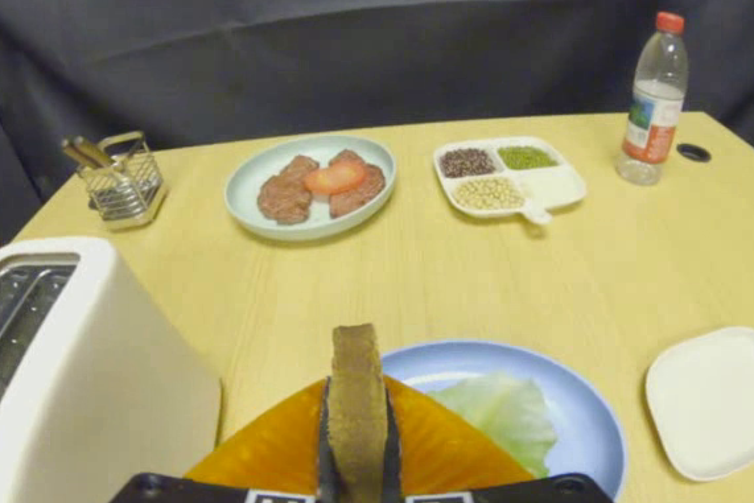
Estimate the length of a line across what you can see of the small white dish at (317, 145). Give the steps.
Real span ~ 20.1 cm
Edge pixels: (226, 202), (395, 174)
Span in pixels = sqrt((395 - 226)**2 + (202 - 174)**2) = 171 px
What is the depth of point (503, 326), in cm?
30.9
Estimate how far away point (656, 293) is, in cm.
31.0
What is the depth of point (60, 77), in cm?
61.9
